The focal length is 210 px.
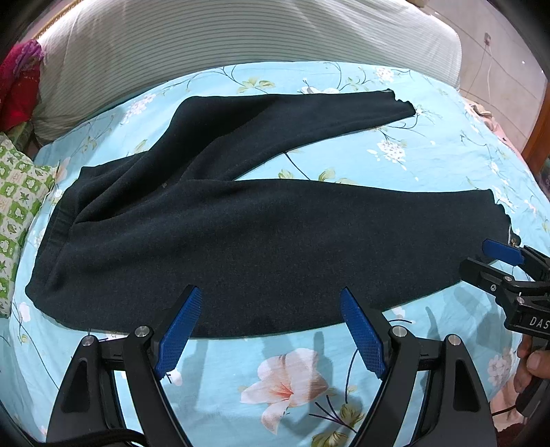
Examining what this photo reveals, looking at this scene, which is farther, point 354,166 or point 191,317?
point 354,166

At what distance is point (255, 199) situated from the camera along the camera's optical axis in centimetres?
20.2

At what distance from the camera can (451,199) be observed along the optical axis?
0.676 ft

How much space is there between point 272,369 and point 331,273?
0.314ft

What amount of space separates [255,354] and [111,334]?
15.5 centimetres

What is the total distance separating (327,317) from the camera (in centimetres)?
16.2

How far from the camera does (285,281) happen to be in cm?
17.4

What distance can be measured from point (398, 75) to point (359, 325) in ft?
2.189

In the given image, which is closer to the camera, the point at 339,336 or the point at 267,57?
the point at 339,336

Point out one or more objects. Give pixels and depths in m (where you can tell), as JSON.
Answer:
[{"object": "floral bedsheet", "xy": [292, 375], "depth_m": 0.142}, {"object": "striped headboard", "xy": [241, 34]}, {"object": "dark pants", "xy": [241, 234], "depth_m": 0.191}]

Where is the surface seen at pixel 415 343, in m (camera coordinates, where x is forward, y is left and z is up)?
(0.061, -0.057, -0.044)

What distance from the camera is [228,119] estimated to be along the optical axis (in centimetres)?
27.4

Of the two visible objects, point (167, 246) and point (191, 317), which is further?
point (167, 246)

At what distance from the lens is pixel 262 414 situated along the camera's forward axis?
0.126 metres

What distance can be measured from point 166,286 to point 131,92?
509 mm

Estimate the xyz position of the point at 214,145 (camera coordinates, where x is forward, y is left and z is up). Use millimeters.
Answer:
(266, 77, 117)

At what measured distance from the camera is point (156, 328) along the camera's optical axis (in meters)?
0.074

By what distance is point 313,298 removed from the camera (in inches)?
6.62
